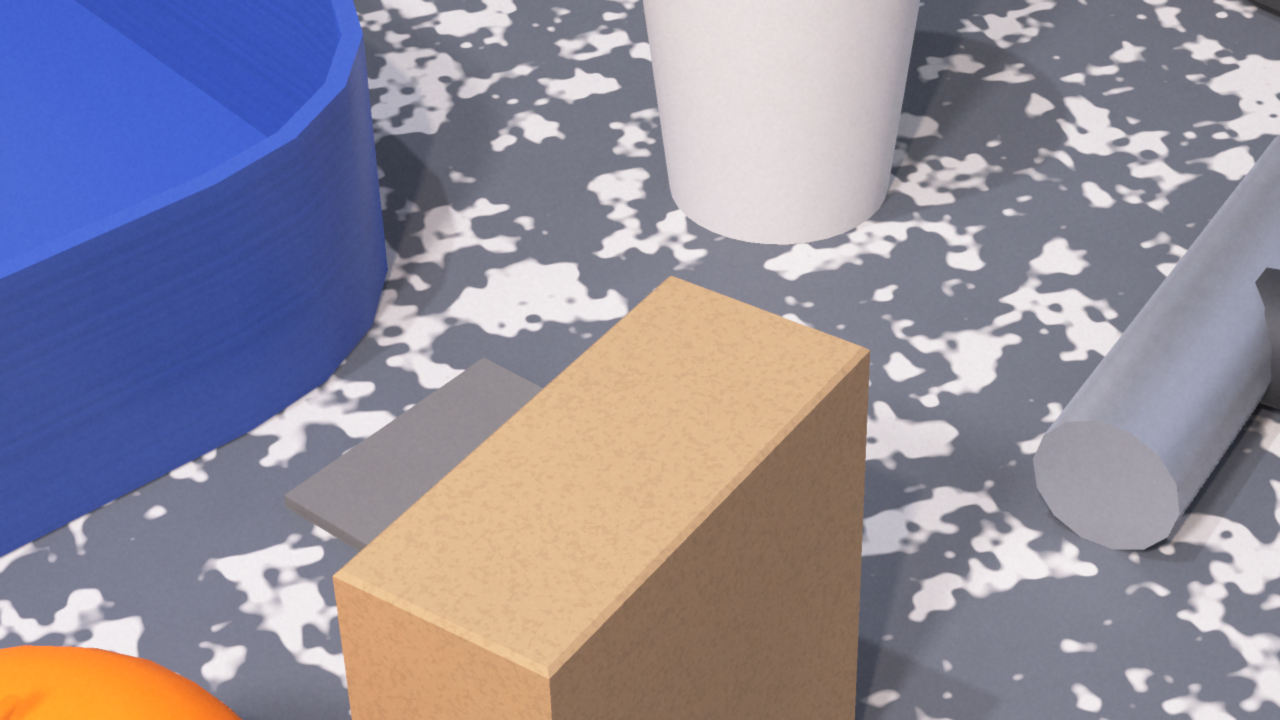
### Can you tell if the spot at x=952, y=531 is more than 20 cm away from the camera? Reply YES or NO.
YES.

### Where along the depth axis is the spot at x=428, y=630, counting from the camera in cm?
29.7

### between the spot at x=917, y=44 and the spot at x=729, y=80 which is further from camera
spot at x=917, y=44

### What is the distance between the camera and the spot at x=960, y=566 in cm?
42.2

